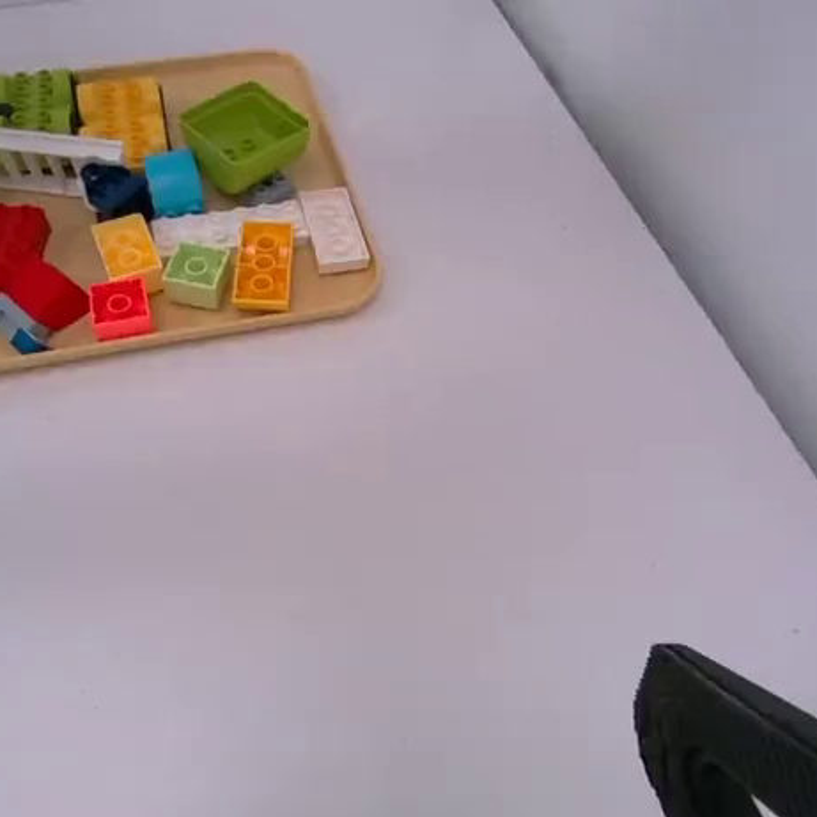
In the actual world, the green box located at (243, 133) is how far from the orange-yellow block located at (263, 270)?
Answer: about 12.2 cm
